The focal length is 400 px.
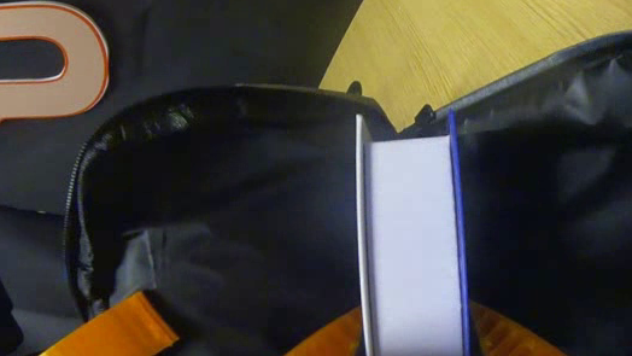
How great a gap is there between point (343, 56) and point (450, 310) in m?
0.579

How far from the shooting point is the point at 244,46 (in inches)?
22.77

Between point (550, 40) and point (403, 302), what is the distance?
0.803ft

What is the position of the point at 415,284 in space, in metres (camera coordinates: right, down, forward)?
(0.032, 0.041, 0.121)

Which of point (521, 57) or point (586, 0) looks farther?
point (521, 57)

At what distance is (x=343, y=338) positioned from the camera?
0.121 metres

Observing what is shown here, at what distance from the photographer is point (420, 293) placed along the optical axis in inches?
4.71

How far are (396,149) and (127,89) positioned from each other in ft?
1.920

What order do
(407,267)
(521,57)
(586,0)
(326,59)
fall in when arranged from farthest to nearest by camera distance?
1. (326,59)
2. (521,57)
3. (586,0)
4. (407,267)

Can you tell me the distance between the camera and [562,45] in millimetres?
221

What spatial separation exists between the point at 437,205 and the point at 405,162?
2.1 centimetres

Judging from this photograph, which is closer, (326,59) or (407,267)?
(407,267)

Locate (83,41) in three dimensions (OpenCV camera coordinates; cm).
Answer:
(-36.2, -21.2, 46.8)

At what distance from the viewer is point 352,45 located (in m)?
0.586

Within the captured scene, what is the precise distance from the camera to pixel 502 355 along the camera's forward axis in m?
0.095

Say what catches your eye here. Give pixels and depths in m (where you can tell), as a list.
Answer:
- open schoolbag (597, 191)
- book (416, 301): 0.119 m

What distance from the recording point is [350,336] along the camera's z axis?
123mm

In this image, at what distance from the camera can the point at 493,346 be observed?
10.1cm
